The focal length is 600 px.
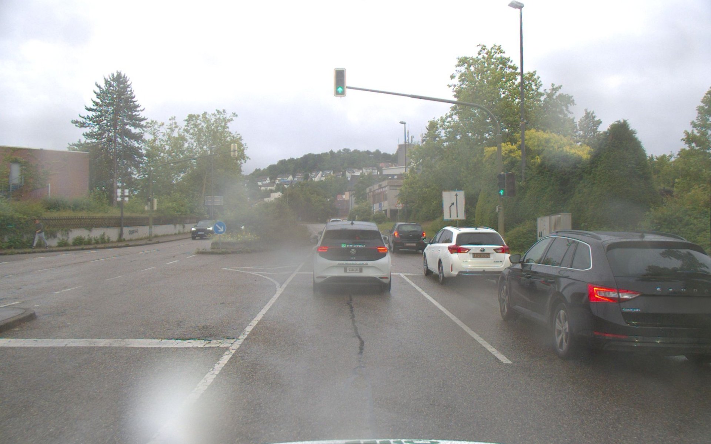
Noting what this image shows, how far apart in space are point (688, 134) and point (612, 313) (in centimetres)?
4089

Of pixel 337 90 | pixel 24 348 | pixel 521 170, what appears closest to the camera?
pixel 24 348

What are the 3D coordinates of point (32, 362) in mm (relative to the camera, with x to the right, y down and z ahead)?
(-3672, 1537, 6679)

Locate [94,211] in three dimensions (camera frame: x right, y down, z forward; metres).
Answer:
(-20.07, -0.51, 44.99)

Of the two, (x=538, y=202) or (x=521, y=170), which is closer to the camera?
(x=538, y=202)

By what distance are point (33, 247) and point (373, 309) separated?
102ft

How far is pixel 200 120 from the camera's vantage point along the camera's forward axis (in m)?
75.6

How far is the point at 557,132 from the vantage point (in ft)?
160

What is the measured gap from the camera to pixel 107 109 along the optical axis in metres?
73.4

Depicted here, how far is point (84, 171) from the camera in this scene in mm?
71119

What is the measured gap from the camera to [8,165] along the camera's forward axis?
66755mm

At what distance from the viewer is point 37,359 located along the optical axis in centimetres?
671

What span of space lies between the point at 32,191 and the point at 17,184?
1.60 meters

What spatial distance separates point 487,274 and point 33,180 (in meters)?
67.4

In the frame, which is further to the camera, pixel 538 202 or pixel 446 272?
pixel 538 202

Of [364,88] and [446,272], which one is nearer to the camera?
[446,272]

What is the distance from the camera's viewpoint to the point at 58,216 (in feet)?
124

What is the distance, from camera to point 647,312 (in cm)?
601

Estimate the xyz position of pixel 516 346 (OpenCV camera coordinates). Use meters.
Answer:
(2.01, 1.57, 7.73)

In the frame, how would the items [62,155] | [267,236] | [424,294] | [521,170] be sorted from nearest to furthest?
[424,294], [521,170], [267,236], [62,155]

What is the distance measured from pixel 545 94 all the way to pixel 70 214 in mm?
38436

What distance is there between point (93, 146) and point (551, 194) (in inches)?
2475

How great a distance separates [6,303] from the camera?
11.5m
